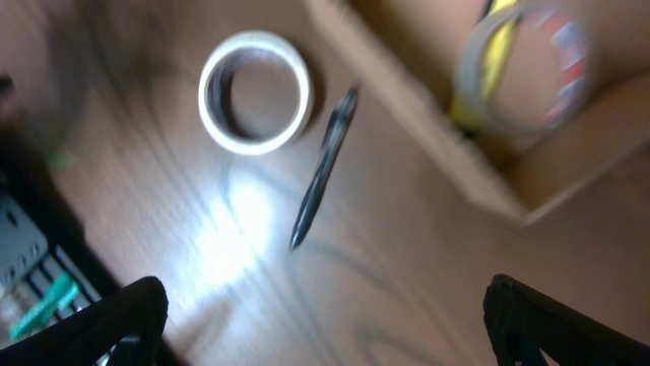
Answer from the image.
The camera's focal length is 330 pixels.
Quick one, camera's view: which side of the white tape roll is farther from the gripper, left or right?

Left

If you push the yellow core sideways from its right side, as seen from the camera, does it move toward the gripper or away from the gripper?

Toward the gripper

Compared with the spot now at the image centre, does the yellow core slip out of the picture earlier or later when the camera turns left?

Earlier

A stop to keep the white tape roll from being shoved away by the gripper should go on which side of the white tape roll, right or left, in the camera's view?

Left

